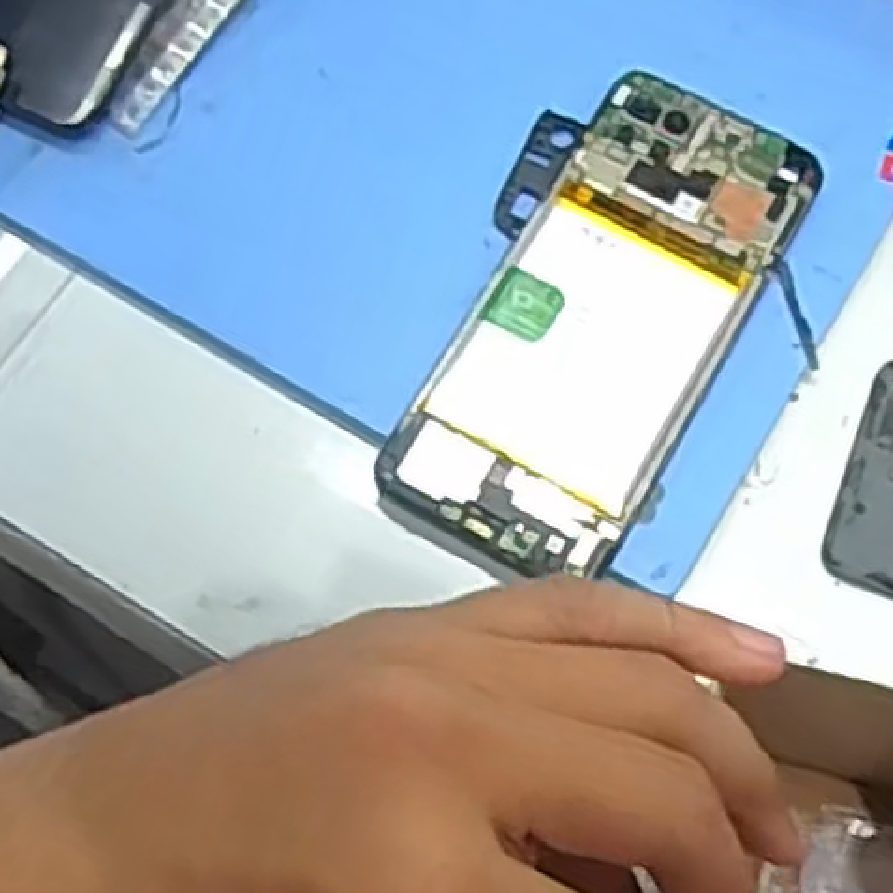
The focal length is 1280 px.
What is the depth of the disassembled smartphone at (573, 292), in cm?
37.5
